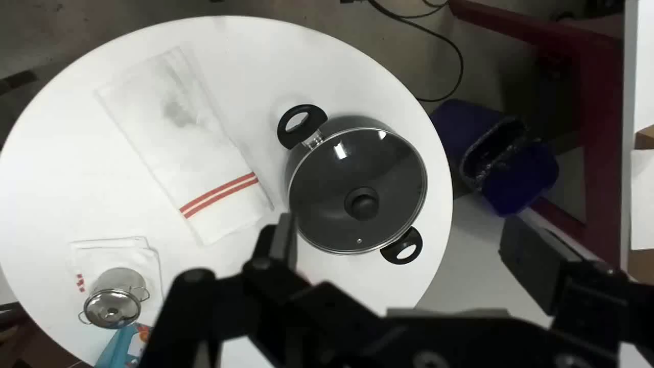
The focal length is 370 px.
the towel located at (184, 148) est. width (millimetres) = 148
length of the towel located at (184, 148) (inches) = 13.0
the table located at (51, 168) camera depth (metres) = 0.625
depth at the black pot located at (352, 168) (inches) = 23.8
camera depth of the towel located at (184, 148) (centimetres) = 64.6
